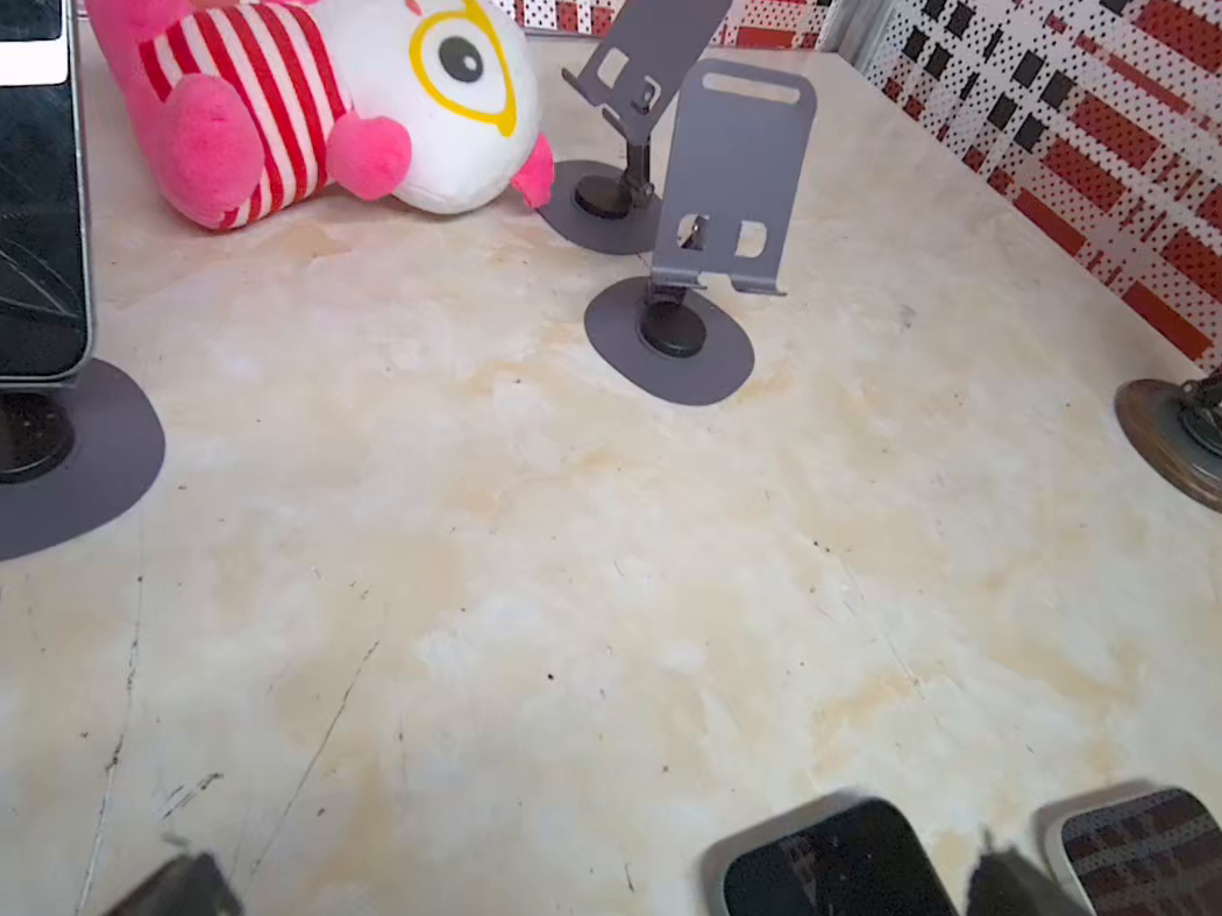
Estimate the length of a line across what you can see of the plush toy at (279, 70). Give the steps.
Physical size ~ 17.4 cm
Opposite edges: (119, 83), (526, 52)
Size in the image = sqrt((526 - 119)**2 + (83 - 52)**2) = 408 px
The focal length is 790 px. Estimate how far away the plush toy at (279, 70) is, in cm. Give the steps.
Depth = focal length * physical size / size in the image = 790 * 17.4 / 408 = 33.7 cm
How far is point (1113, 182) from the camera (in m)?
0.589
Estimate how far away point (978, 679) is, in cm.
30.3
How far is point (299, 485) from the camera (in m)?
0.281
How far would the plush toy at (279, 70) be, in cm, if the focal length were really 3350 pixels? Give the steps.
Depth = focal length * physical size / size in the image = 3350 * 17.4 / 408 = 142.9 cm
